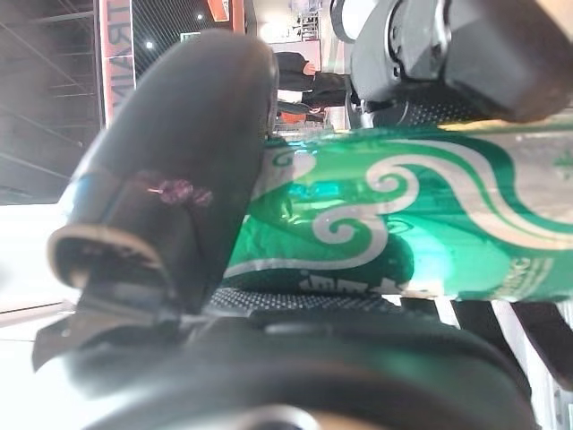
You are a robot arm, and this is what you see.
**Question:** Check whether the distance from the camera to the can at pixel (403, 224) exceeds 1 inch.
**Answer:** Yes

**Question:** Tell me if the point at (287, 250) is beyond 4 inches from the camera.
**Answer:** No

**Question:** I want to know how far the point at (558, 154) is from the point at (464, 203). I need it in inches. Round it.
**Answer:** 1 inch or so.

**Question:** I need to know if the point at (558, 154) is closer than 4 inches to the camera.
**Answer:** Yes

